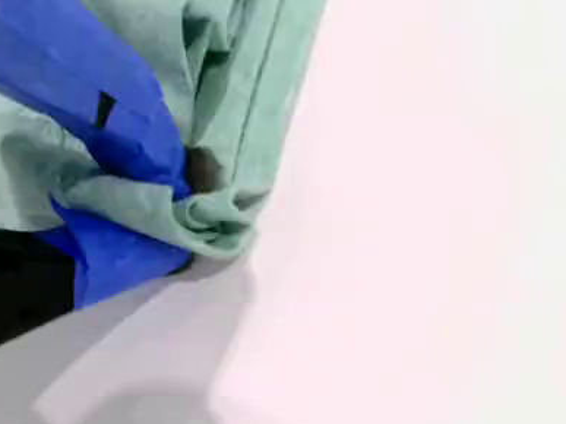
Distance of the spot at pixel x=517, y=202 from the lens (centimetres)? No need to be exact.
10
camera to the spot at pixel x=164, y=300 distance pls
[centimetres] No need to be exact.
13
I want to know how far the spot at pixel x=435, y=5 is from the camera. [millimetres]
117
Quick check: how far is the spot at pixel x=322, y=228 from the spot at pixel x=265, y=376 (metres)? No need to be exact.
0.03
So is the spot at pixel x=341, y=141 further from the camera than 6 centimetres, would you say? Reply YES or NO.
YES
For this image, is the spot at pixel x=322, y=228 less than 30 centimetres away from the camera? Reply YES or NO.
YES
